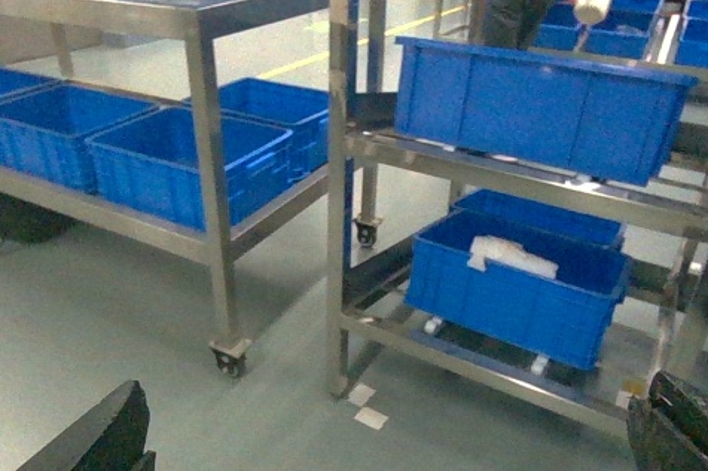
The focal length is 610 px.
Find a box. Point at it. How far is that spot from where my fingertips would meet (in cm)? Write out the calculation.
Where the fingertips would meet: at (397, 389), depth ~ 10.0 cm
Box: at (525, 104), depth ~ 99.1 cm
Forward = object depth - fingertip depth = 99.1 - 10.0 = 89.1 cm
Right of the fingertips ~ 28.9 cm
Down from the fingertips ~ -26.9 cm
Distance = sqrt(forward**2 + right**2 + down**2) = sqrt(89.1**2 + 28.9**2 + (-26.9)**2) = 97.5 cm
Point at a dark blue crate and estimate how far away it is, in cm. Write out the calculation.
Position in the image: (558, 318)
Edge pixels: (414, 248), (612, 314)
Size in pixels = sqrt((612 - 414)**2 + (314 - 248)**2) = 209 px
Actual size ~ 40.9 cm
Distance from the camera = focal length * actual size / size in pixels = 610 * 40.9 / 209 = 119.4 cm
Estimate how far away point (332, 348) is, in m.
1.388
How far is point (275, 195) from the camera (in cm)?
154.6
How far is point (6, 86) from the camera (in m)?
2.053
